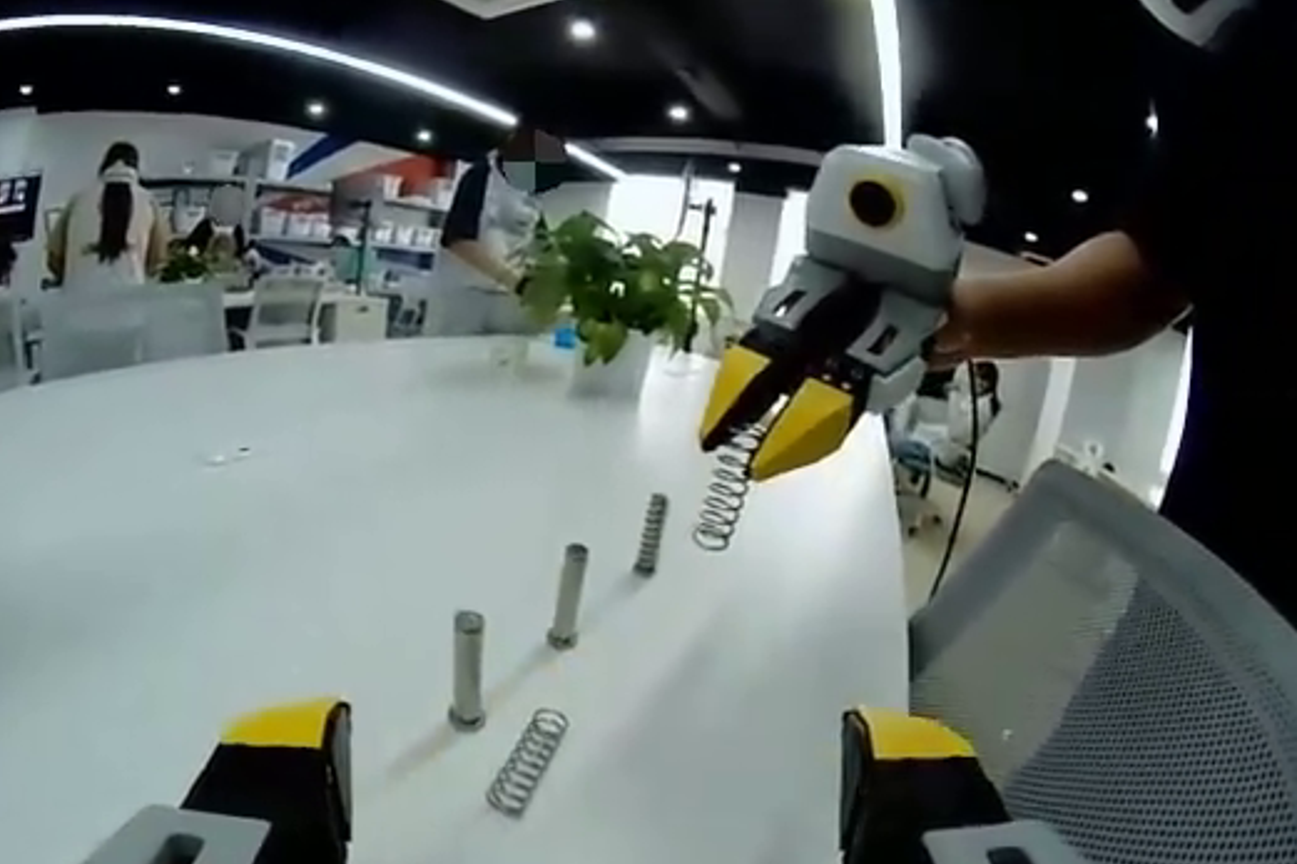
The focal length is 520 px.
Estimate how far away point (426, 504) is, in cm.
40.8
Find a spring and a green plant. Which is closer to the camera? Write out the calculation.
Spring: at (511, 790), depth ≈ 17.5 cm
Green plant: at (623, 285), depth ≈ 87.1 cm
Depths: 17.5 < 87.1
Answer: spring
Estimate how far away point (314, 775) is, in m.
0.069
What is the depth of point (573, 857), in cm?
15.1
